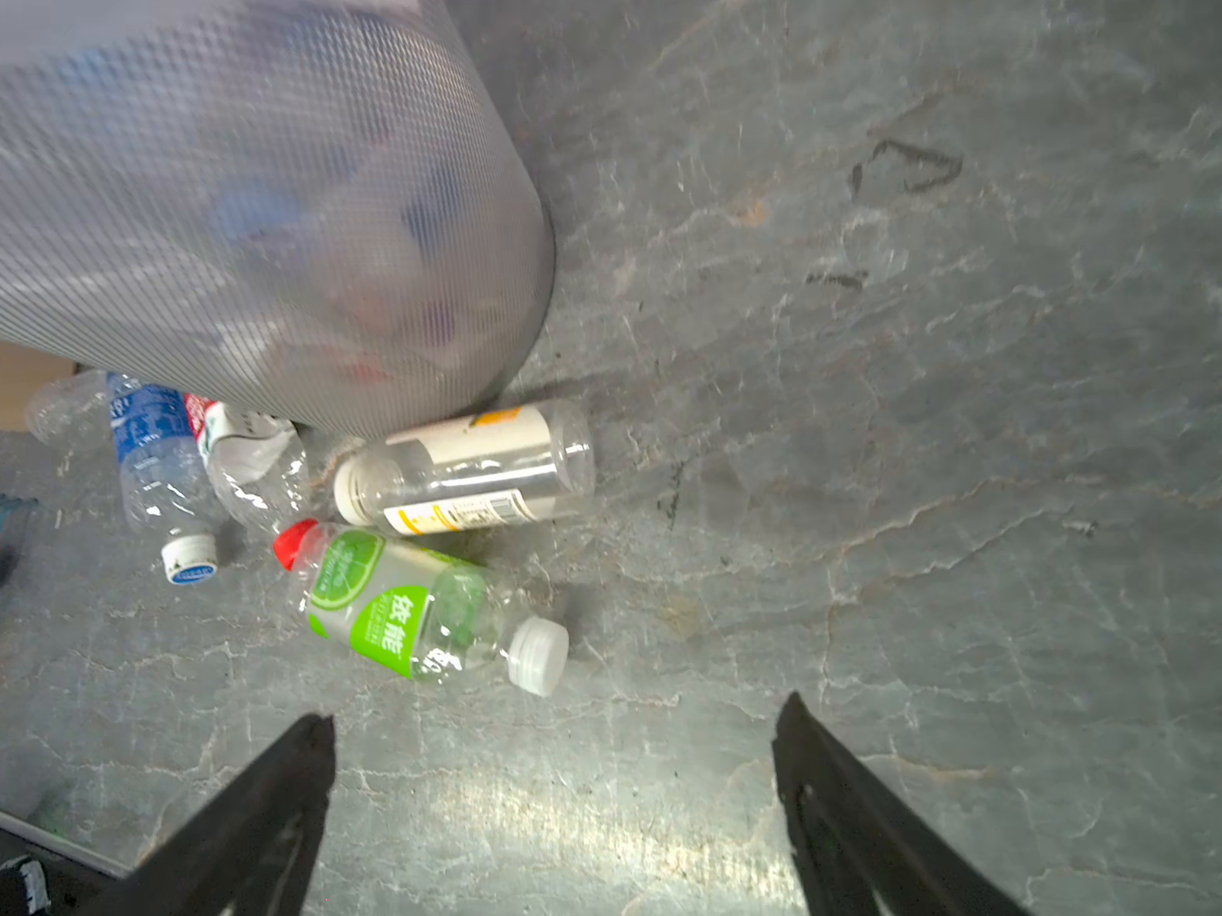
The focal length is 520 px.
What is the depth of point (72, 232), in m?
0.144
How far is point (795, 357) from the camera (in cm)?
27.1
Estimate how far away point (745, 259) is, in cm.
29.3
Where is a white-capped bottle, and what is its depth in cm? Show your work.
Position in the image: (496, 468)
Edges: (452, 420), (474, 528)
Span in pixels = √((474 - 452)² + (528 - 420)²) = 110 px
Real span ≈ 5.6 cm
Depth = focal length × real span / span in pixels = 520 × 5.6 / 110 = 26.5 cm
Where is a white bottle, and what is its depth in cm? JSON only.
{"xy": [424, 612], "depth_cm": 25.8}
